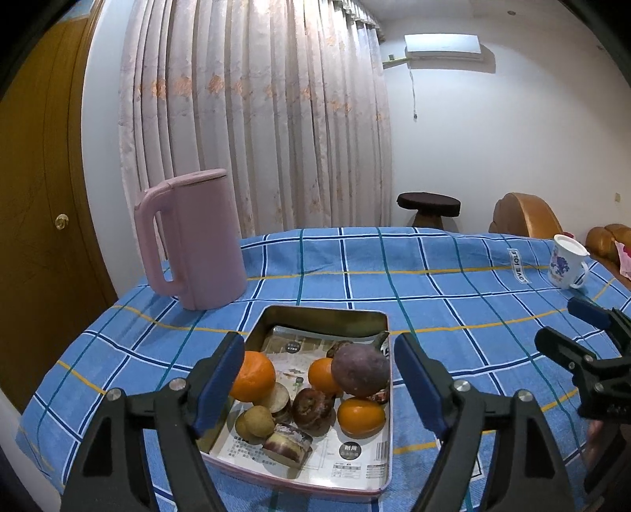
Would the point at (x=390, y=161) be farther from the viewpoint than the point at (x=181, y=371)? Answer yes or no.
yes
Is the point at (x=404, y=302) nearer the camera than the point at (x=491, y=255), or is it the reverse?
point at (x=404, y=302)
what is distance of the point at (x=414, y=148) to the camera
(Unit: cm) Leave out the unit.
222.0
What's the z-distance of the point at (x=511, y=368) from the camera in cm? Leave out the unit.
20.7
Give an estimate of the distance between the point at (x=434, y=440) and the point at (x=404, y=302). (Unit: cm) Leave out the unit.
22.4
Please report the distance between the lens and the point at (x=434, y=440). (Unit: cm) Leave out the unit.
15.9
